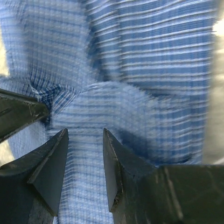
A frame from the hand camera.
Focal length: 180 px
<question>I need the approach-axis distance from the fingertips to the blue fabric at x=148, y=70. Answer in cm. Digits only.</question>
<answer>3.0</answer>
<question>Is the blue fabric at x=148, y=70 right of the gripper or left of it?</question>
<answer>right</answer>
